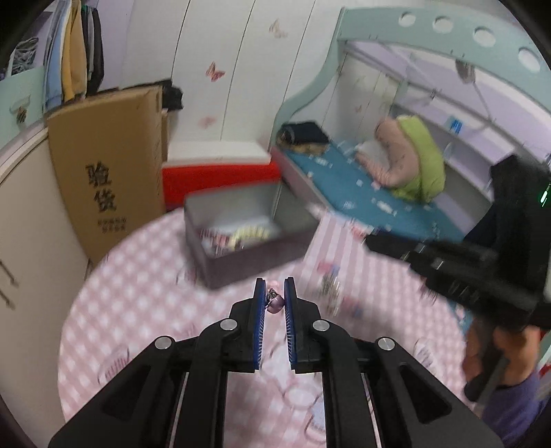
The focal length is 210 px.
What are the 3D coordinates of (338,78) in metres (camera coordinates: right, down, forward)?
(0.482, -1.204, 1.315)

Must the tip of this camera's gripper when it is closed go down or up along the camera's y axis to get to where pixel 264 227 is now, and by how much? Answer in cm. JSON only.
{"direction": "up", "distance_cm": 4.0}

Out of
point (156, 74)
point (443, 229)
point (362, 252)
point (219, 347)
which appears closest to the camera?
point (219, 347)

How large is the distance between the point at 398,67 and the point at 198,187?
2.034m

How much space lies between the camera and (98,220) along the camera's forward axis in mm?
683

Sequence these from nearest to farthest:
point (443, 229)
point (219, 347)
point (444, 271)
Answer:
point (219, 347) → point (444, 271) → point (443, 229)

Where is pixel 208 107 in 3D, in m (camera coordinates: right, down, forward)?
(-0.459, -0.826, 1.198)

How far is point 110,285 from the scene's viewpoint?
0.625 ft

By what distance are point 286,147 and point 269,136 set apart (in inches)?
9.17

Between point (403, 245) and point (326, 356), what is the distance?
0.111m

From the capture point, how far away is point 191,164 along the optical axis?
44.30 inches

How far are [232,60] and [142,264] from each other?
4.553 ft

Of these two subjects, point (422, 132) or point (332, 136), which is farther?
point (332, 136)

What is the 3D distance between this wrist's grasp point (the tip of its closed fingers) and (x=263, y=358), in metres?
0.107

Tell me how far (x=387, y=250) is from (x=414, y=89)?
2.244 meters

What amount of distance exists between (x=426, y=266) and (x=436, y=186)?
60.75 inches

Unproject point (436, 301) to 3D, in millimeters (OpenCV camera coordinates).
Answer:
(283, 125, 285)

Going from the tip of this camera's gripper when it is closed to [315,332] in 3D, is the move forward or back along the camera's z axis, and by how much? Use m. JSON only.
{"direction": "back", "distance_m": 0.056}

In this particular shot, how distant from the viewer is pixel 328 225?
36.7 cm

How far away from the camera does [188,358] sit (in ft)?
0.211

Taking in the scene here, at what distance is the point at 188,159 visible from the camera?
110.6cm

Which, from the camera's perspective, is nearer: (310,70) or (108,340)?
(108,340)

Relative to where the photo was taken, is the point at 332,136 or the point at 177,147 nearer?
the point at 177,147

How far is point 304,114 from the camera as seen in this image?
1.471 metres

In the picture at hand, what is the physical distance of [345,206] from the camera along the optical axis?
1.010 m

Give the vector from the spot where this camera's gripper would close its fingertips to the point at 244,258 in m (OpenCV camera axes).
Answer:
(-0.033, -0.007, 0.085)

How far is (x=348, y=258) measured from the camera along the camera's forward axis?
1.044 feet
